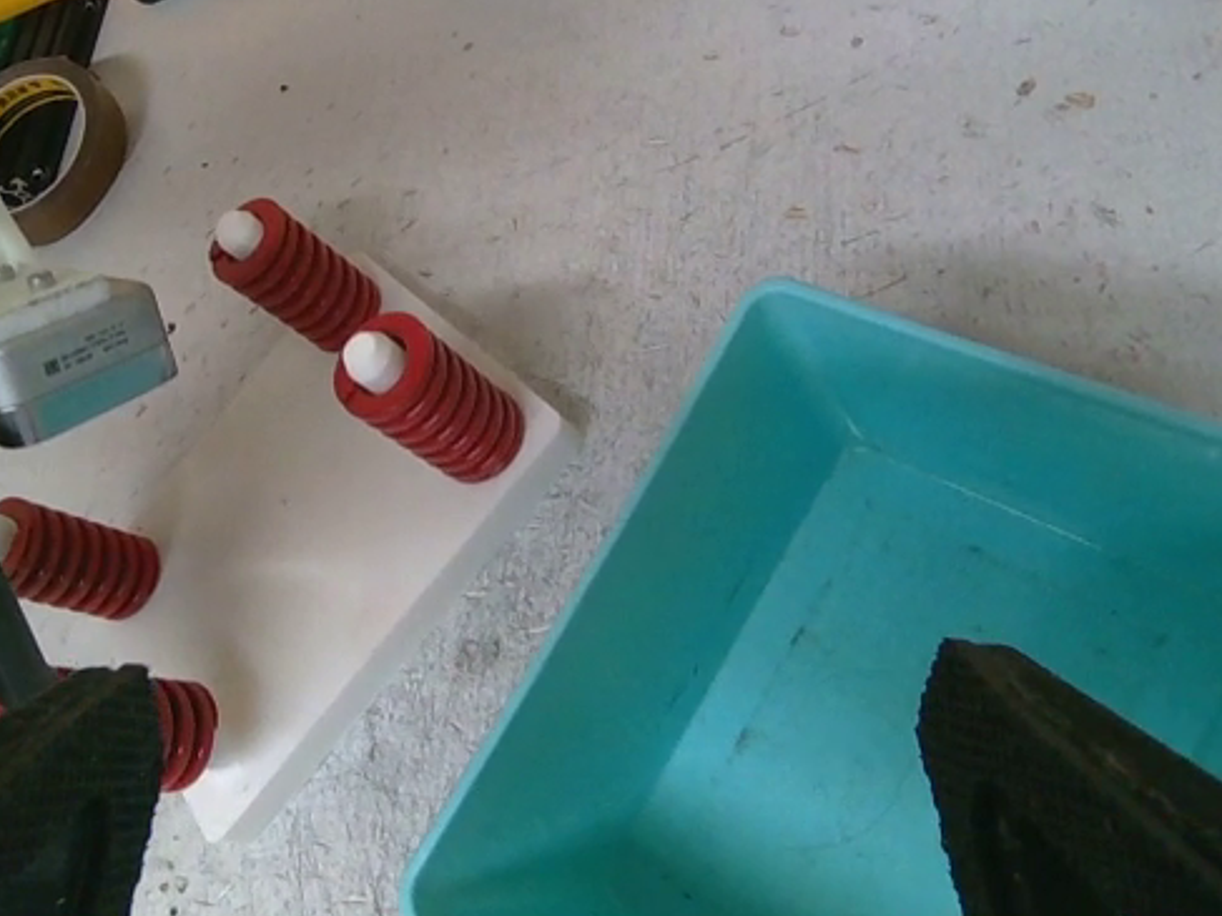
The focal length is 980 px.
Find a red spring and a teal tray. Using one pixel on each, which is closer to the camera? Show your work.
Red spring: pixel (294, 277), depth ≈ 29.7 cm
Teal tray: pixel (696, 796), depth ≈ 22.8 cm
Depths: 22.8 < 29.7
Closer to the camera: teal tray
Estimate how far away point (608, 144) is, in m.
0.333
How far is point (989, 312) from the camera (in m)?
0.245
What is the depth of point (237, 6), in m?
0.496
